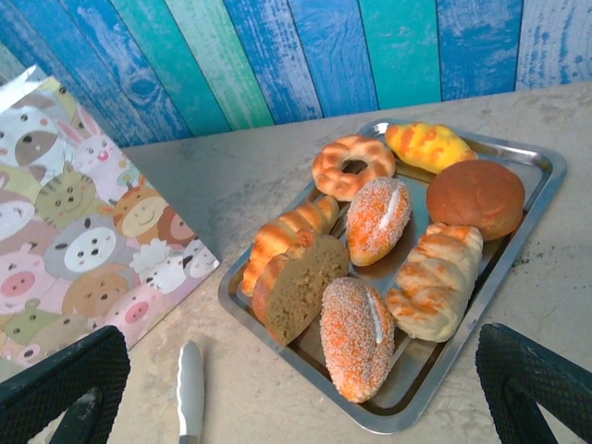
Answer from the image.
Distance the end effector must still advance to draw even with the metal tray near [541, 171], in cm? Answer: 30.5 cm.
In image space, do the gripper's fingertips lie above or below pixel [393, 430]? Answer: Above.
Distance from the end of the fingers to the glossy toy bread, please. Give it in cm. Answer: 28.4 cm.
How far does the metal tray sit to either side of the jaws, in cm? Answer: 26.2 cm to the right.
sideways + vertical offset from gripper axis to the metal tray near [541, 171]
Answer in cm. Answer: 26.2 cm to the right, then 6.2 cm down.
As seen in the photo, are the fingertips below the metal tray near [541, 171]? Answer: Yes.
